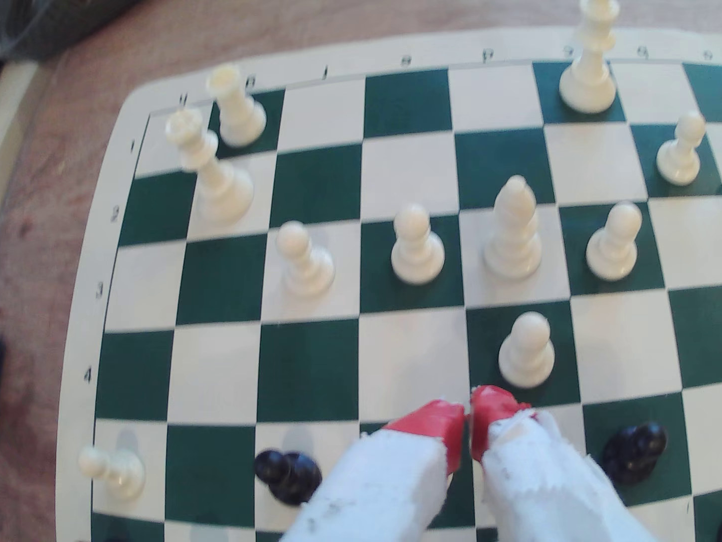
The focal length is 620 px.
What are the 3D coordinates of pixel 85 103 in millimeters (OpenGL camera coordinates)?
(-162, 97, -309)

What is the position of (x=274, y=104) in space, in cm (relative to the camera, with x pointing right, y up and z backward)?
(-4.1, 7.6, -27.2)

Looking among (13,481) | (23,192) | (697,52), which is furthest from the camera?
(23,192)

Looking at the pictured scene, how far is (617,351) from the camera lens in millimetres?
196

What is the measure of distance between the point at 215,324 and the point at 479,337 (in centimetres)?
9.8

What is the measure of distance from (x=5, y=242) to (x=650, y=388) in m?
0.314

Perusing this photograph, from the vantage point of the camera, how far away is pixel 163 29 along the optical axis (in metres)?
0.320

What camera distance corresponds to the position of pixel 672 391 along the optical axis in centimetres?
18.6

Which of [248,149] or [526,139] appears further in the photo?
[248,149]

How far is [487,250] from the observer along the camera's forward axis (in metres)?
0.216

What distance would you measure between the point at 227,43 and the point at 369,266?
15.8 cm

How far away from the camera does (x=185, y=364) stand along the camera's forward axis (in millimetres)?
225

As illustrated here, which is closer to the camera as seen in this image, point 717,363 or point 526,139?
point 717,363

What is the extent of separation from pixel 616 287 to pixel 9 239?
0.295 metres

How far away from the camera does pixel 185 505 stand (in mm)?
201

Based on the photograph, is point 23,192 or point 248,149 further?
point 23,192

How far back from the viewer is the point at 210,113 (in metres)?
0.278

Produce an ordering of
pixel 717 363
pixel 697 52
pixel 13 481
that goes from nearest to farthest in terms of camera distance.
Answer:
1. pixel 717 363
2. pixel 13 481
3. pixel 697 52

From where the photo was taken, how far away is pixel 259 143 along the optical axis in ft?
0.865

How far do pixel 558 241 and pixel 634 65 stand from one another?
0.103m

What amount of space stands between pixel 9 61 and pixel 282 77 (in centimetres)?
28.0

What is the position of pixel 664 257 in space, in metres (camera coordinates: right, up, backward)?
(0.111, 0.006, -0.207)

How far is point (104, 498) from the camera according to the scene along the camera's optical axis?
207 millimetres
